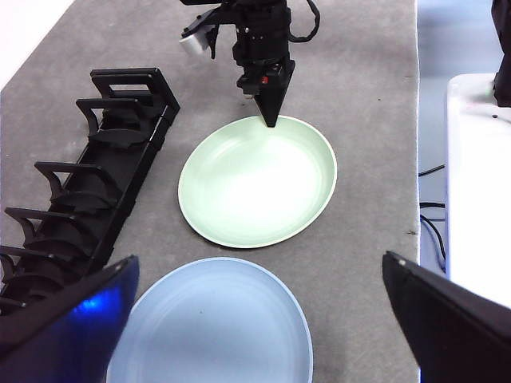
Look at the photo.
forward reach from the jaw tips to the black plate rack at column 89, row 183 (cm):
36.3
required lateral move for the black plate rack at column 89, row 183:
left
